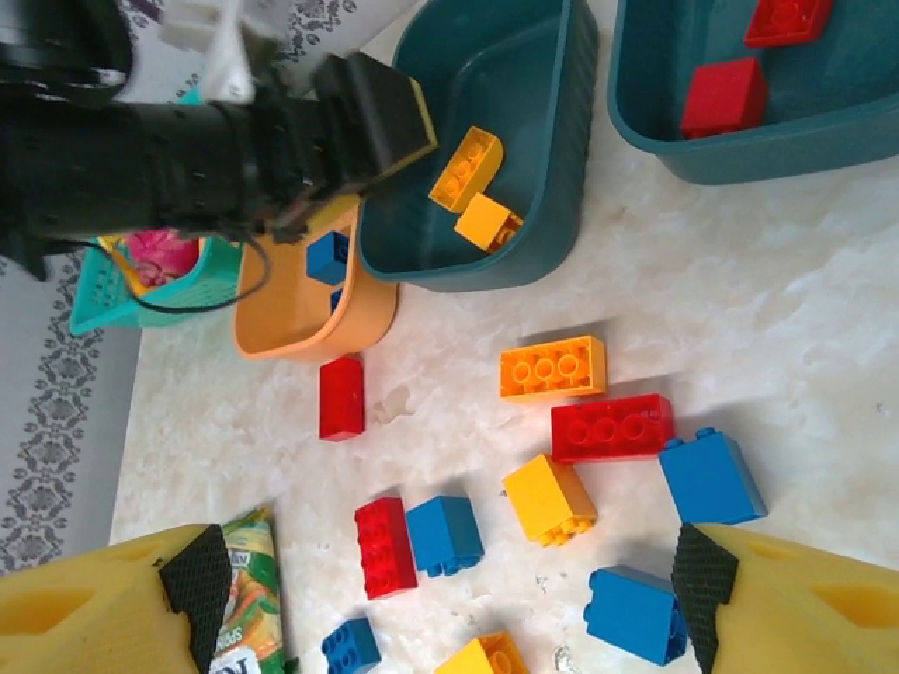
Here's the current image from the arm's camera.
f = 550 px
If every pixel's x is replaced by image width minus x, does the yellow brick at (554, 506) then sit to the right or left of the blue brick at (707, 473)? right
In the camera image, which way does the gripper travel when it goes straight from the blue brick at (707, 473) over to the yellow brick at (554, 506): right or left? left
